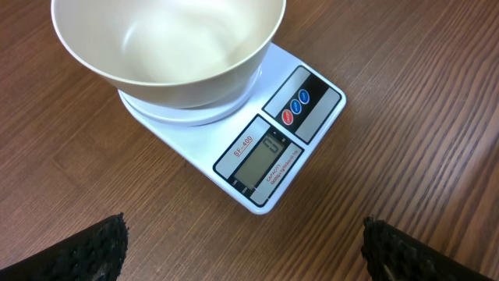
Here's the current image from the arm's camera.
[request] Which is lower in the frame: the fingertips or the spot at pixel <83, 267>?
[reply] In the frame, the spot at pixel <83, 267> appears lower than the fingertips.
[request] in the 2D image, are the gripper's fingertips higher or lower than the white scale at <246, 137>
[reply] In the 2D image, the gripper's fingertips appear lower than the white scale at <246, 137>.
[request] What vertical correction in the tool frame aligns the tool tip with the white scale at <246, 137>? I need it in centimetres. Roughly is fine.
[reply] Move the gripper 3cm down.
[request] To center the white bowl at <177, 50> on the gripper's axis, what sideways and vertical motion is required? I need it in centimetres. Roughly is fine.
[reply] It's 7cm to the left and 4cm up.
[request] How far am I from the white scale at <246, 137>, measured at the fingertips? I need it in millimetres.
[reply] The white scale at <246, 137> is 141mm away.
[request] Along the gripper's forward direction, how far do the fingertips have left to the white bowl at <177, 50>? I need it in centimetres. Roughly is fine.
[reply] 18cm from the fingertips.
